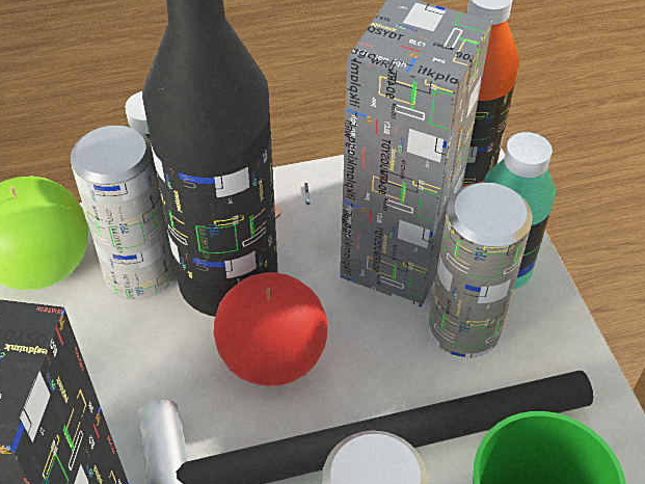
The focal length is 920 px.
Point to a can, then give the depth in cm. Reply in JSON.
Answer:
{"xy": [125, 210], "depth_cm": 60.9}

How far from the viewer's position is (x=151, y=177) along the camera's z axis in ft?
1.99

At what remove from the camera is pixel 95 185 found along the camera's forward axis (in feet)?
1.94

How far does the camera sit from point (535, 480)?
550mm

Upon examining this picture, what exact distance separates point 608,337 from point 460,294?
941mm

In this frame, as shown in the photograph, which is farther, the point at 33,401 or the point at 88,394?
the point at 88,394

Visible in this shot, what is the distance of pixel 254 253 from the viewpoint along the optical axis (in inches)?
25.06

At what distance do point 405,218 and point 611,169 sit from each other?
1182 millimetres

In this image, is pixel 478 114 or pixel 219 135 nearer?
pixel 219 135

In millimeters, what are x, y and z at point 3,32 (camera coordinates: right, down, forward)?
(-663, -436, 1933)

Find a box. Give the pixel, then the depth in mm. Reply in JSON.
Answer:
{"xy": [407, 140], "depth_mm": 566}

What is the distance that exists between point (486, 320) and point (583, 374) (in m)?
0.08

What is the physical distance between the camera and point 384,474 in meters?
0.46

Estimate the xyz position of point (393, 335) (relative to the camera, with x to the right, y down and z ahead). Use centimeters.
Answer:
(5.1, 6.8, 67.0)

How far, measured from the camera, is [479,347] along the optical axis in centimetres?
64.5

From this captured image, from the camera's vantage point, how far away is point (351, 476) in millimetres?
458

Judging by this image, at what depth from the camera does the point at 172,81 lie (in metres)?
0.53

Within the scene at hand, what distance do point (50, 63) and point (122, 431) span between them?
1404 mm

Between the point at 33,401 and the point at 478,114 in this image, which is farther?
the point at 478,114
